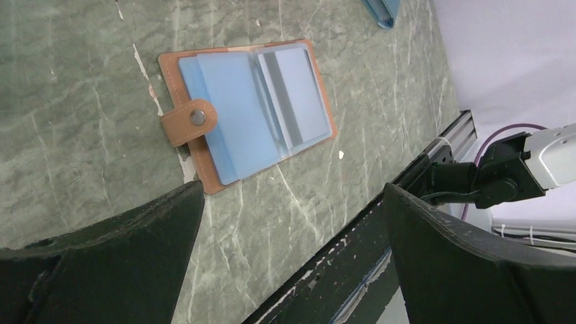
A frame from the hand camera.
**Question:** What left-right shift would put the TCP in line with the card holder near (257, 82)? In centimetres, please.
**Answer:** 3.5 centimetres left

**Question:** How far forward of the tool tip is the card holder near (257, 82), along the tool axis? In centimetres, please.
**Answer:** 13.0 centimetres

